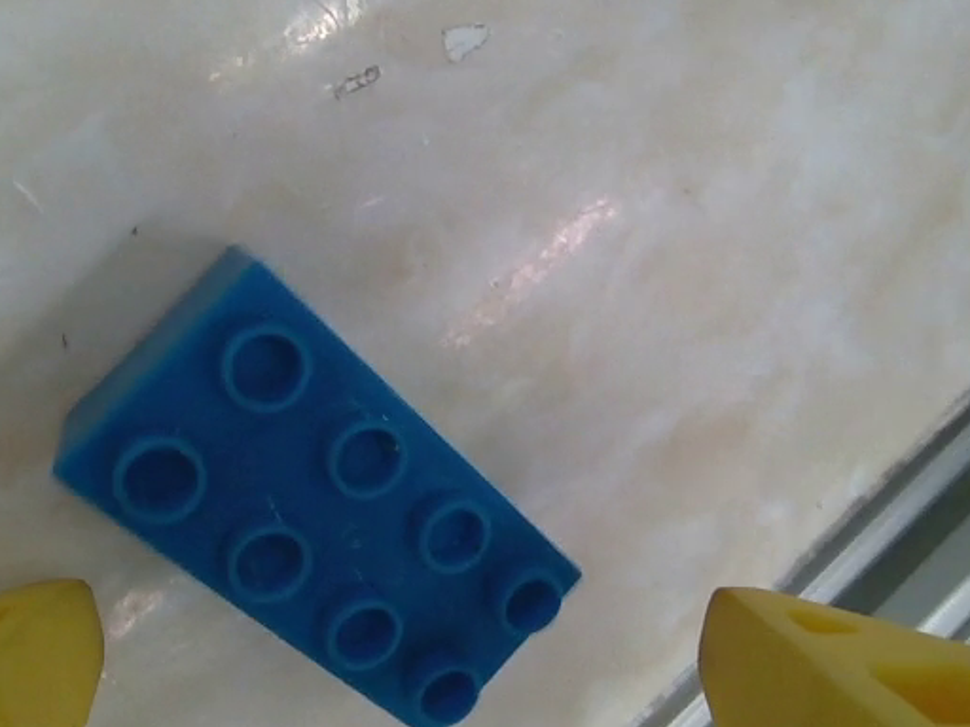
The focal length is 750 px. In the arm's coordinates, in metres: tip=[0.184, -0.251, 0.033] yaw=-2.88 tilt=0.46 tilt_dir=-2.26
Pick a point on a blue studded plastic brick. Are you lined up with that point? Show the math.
Blue studded plastic brick: pixel (245, 443)
Going straight down, the gripper lands at: (392, 610)
Error right in the picture: about -0.018 m
Error up in the picture: about 0.025 m
Picture right, in the arm's axes = (cos(yaw), sin(yaw)) = (cos(-2.88), sin(-2.88)) = (-0.966, -0.259)
Picture up, in the arm's axes = (-sin(yaw), cos(yaw)) = (0.259, -0.966)
Move = error right * picture right + error up * picture up = -0.018 * (-0.966, -0.259) + 0.025 * (0.259, -0.966) = (0.024, -0.019) m
Goal = tip + move = (0.184, -0.251) + (0.024, -0.019) = (0.208, -0.270) m
Distance to move = sqrt(0.024^2 + (-0.019)^2) = 0.031 m
Lined up (within 0.02 m)? 0.031 >= 0.02, so no
